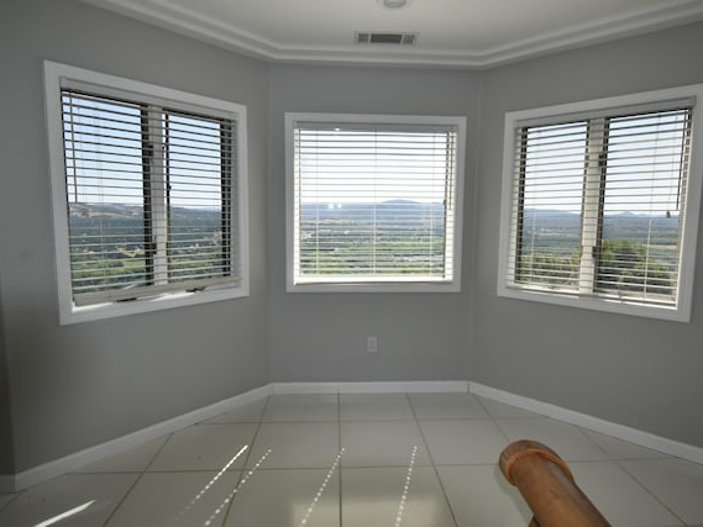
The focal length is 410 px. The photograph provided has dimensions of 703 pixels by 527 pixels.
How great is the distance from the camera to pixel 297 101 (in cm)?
307

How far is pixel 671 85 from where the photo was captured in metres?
2.35

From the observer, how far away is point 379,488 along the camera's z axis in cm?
215

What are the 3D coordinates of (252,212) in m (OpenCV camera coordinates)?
(-0.73, -0.38, 3.06)

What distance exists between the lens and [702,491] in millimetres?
2112

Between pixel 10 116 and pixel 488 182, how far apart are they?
291cm

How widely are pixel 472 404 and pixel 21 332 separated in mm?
2888

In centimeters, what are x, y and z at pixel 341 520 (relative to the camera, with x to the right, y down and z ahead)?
(-5, 121, 192)

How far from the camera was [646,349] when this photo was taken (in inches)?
98.9

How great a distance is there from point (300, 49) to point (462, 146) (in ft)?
4.51

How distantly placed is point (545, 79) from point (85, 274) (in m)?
3.17

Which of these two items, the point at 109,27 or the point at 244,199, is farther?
the point at 244,199

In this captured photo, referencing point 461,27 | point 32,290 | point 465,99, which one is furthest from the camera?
point 465,99

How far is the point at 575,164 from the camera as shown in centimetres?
276

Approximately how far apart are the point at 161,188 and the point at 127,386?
1.24 metres

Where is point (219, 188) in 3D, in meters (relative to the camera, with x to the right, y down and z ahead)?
(-0.94, -0.54, 2.93)

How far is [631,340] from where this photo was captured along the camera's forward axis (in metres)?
2.57

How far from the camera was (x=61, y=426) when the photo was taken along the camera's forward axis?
2.26 m

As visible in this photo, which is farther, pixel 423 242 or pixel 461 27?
pixel 423 242

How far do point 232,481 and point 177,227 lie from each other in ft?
5.20

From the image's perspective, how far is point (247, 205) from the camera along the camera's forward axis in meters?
3.01

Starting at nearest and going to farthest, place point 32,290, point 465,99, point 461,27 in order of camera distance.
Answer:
point 32,290 → point 461,27 → point 465,99

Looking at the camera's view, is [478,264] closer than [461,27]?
No
